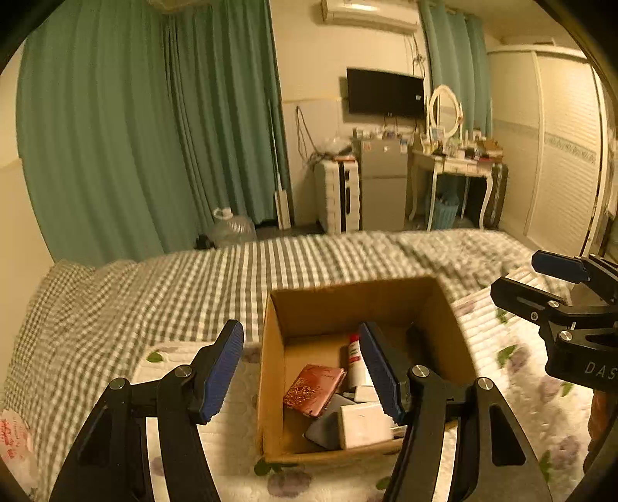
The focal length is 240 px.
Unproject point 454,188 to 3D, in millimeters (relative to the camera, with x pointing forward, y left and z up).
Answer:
(1902, -1531, 751)

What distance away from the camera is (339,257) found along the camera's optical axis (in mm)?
452

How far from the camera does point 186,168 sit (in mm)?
1813

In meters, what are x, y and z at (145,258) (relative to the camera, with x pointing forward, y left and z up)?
(1.184, 0.901, 0.038)

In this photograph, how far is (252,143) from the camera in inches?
72.34

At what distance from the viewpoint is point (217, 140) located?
5.844 feet

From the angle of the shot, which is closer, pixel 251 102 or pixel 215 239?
pixel 215 239

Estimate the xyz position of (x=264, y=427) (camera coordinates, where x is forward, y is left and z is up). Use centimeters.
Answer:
(16.8, 3.0, -13.9)

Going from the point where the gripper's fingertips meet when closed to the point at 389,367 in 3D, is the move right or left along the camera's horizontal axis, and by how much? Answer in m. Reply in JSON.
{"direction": "right", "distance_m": 0.036}

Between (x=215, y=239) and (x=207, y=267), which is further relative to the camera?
(x=215, y=239)

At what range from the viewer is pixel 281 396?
0.258 m

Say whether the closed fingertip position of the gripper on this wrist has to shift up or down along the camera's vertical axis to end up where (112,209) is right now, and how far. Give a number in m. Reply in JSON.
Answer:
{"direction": "up", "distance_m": 0.312}

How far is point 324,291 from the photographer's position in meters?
0.273

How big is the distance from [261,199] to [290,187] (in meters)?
0.293

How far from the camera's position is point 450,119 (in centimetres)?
157.4

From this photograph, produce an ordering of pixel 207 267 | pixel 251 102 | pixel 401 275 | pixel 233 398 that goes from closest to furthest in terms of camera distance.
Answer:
pixel 233 398 < pixel 401 275 < pixel 207 267 < pixel 251 102

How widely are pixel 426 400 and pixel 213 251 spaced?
1.725 feet

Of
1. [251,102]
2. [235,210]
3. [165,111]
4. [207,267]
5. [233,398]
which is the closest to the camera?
[233,398]

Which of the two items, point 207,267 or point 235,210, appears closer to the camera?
point 207,267

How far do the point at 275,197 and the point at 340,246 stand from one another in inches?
68.61

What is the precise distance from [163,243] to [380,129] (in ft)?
6.357

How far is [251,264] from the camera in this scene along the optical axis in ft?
1.526

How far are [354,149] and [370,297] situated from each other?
5.160 ft

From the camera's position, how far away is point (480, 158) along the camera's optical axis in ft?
4.797

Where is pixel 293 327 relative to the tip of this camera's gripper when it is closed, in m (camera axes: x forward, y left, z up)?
(0.185, 0.007, -0.050)

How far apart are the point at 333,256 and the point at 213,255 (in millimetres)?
260

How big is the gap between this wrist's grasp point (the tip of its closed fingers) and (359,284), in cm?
15.8
